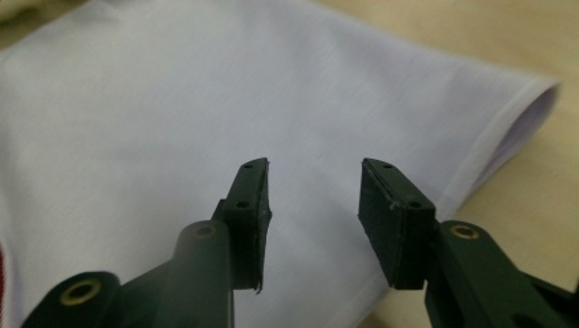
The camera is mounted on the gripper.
Operator: Out of the point at 422,134 and the point at 74,153, which is closer in?
Robot: The point at 422,134
Operator: What's the z-distance of the point at 411,264 from the camera? A rough figure will do.
Robot: Approx. 8 centimeters
Operator: Is it the point at 486,122 or the point at 115,179 that's farther from the camera?
Robot: The point at 115,179
